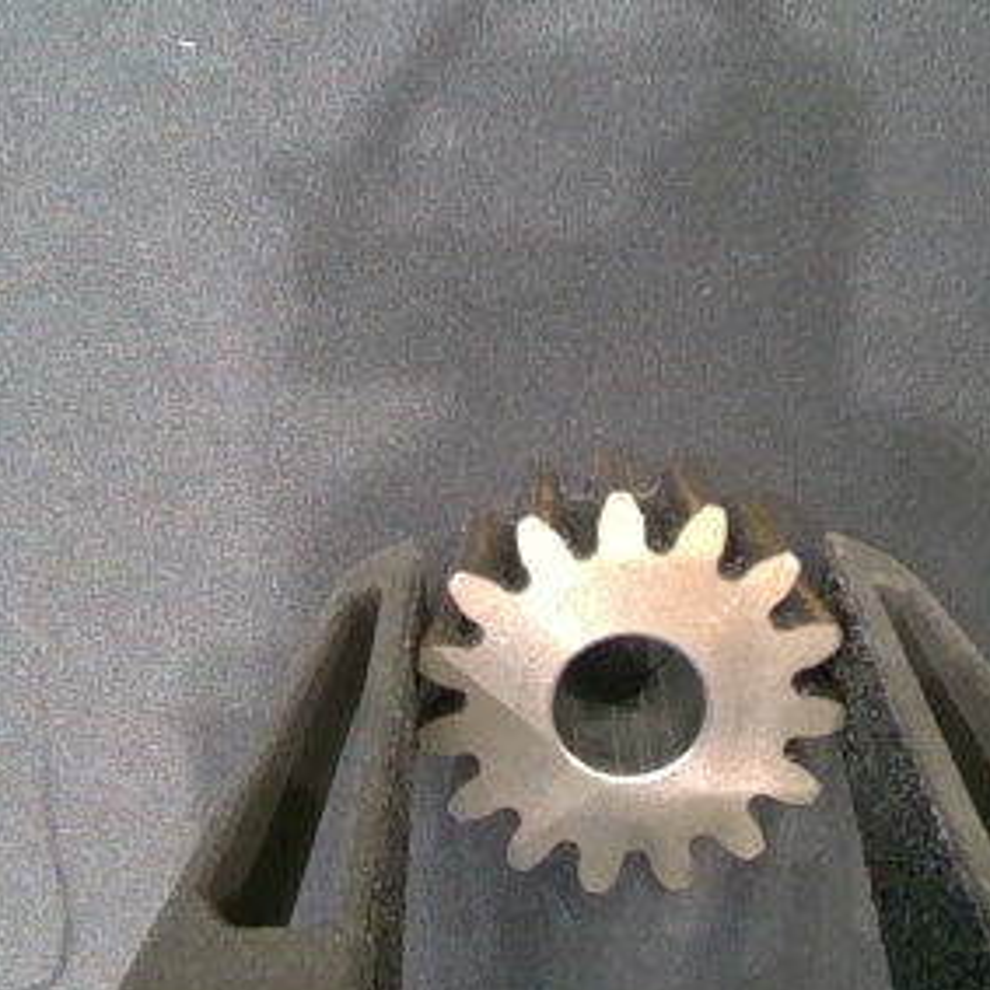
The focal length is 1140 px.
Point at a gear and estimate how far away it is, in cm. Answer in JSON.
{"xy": [631, 715], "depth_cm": 12.0}
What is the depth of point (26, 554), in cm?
13.3
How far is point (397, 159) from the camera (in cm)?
11.6
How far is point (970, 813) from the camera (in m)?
0.083
